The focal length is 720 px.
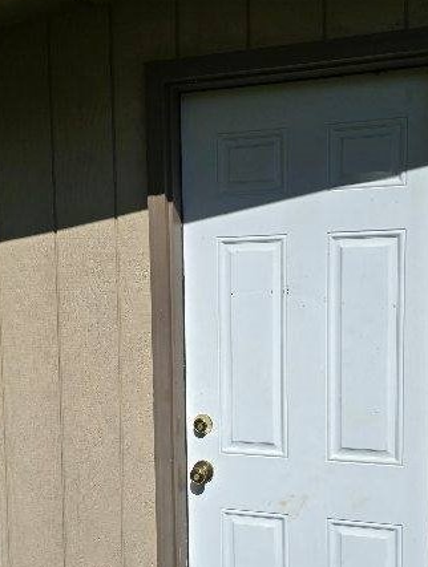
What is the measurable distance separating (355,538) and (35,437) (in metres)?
1.12

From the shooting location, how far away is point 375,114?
2153 mm

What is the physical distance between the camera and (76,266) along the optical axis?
2397 mm

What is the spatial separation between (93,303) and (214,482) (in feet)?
2.32

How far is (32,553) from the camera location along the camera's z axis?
242cm

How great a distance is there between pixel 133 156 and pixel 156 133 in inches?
4.2

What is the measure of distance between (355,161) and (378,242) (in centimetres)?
25

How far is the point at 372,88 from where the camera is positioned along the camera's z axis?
216 cm

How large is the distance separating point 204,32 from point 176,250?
649 millimetres

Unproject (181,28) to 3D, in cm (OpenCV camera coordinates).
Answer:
(-10, -76, 229)

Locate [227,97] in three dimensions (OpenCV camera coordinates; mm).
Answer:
(43, -563, 2309)

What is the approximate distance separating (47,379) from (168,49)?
3.67 feet

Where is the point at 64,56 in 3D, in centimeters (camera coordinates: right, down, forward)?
(-48, -72, 244)

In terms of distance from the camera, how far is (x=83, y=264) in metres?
2.39

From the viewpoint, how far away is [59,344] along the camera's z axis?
2.41m

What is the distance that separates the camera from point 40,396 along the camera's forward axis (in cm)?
243

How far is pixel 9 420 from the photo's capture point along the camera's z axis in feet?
8.10

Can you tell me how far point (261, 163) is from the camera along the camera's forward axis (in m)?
2.28
